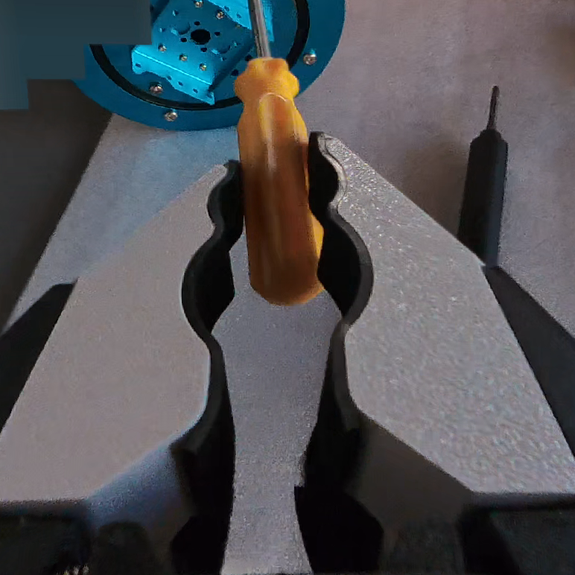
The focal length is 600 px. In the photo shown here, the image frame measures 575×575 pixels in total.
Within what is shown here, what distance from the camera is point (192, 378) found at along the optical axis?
3.14 inches

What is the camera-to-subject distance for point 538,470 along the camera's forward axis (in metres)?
0.070

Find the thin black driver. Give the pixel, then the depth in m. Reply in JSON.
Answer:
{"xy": [483, 190], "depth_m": 0.250}

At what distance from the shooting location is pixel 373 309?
90 mm

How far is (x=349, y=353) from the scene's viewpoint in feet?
0.271

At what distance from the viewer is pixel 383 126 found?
285 millimetres

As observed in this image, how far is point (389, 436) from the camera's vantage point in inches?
2.87

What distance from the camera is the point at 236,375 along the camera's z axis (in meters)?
0.234

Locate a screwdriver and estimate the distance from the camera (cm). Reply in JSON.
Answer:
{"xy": [273, 211], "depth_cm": 13.4}

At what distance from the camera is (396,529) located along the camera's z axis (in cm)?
7.8
